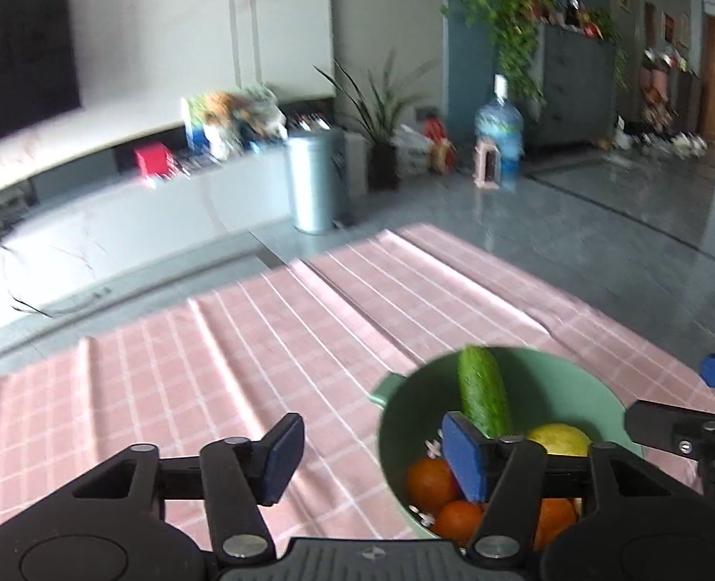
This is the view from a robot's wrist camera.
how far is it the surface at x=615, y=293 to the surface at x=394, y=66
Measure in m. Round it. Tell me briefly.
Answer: Best guess: 1.7 m.
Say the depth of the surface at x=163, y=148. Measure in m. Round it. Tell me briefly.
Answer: It's 1.6 m away.
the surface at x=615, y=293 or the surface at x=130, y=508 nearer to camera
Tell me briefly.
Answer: I'd say the surface at x=130, y=508.
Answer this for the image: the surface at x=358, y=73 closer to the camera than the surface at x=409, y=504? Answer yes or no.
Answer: No.
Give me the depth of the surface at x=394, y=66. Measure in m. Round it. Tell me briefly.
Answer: About 2.1 m from the camera.
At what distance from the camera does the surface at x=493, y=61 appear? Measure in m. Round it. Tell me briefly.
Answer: 2.4 m or so.
